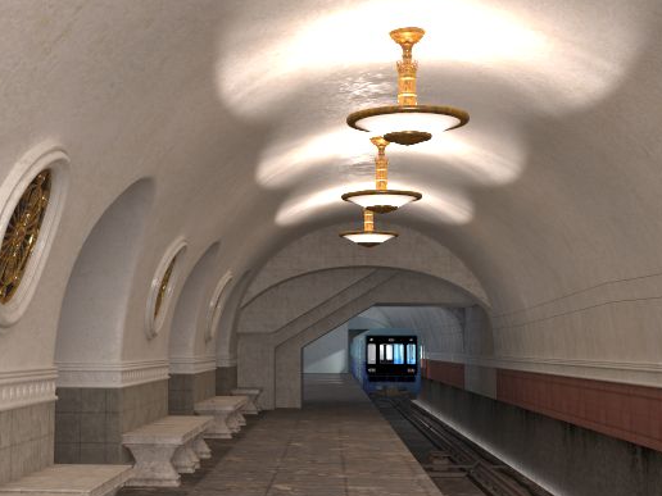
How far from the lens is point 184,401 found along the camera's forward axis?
1706 centimetres

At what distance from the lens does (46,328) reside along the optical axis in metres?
8.14

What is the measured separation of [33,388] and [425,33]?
14.4 ft

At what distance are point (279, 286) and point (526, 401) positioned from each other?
6.37 meters

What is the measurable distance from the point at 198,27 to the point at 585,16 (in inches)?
112

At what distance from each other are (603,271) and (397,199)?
8.56 feet

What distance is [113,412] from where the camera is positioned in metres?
11.1

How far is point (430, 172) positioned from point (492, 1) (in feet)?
26.3

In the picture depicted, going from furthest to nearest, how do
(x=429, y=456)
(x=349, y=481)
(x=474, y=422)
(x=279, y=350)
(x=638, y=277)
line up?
1. (x=474, y=422)
2. (x=279, y=350)
3. (x=429, y=456)
4. (x=638, y=277)
5. (x=349, y=481)

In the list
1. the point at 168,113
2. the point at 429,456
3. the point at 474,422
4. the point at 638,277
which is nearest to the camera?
the point at 168,113

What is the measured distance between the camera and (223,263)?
17669mm

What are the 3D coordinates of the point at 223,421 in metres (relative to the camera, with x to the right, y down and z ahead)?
(-1.63, 2.63, 17.16)

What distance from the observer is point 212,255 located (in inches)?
649

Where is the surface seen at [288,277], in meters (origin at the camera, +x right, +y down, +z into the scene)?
(-0.91, 0.62, 23.79)

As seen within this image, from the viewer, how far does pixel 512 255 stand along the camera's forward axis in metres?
18.7

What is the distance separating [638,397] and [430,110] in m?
5.79

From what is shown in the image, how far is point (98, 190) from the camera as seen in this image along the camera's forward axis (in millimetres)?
8427

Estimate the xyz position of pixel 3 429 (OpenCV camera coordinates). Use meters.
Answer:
(-2.08, 1.16, 7.09)

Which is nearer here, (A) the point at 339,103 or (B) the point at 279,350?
(A) the point at 339,103

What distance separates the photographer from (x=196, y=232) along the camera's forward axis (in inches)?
539

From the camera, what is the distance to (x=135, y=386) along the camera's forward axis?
39.3 feet

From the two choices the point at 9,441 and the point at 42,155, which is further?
the point at 9,441

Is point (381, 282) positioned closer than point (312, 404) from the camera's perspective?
Yes
